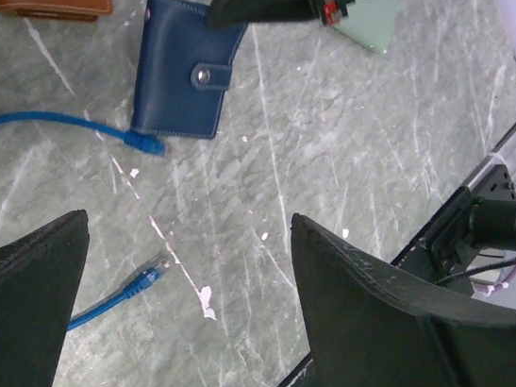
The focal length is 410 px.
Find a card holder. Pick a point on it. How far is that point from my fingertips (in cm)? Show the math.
Where the fingertips would meet: pixel (187, 221), depth: about 14.9 cm
Card holder: pixel (187, 52), depth: about 31.3 cm
Forward = object depth - fingertip depth = 31.3 - 14.9 = 16.4 cm
Right of the fingertips: about -0.7 cm
Down from the fingertips: about -11.0 cm
Straight-line distance = sqrt(forward^2 + right^2 + down^2) = sqrt(16.4^2 + (-0.7)^2 + (-11.0)^2) = 19.8 cm
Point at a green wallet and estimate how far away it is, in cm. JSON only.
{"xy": [368, 24], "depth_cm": 43.6}
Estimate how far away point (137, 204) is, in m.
0.33
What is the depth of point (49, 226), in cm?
12.5
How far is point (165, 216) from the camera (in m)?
0.35
